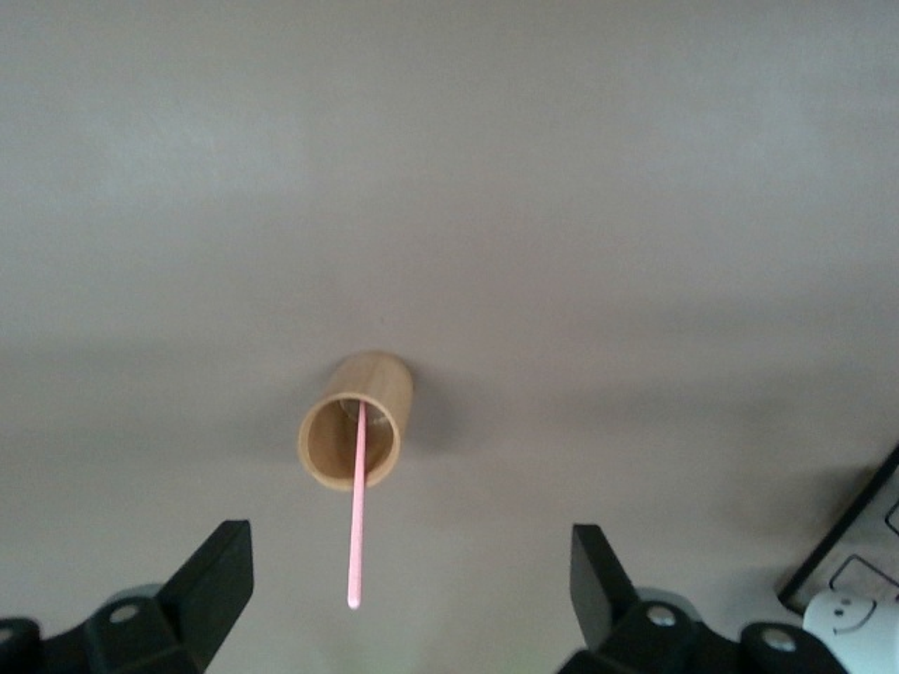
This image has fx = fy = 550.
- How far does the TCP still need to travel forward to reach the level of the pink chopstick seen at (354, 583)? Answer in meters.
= 0.196
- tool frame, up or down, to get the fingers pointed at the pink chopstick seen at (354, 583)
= down
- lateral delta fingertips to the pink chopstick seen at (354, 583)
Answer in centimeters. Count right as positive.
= -5.5
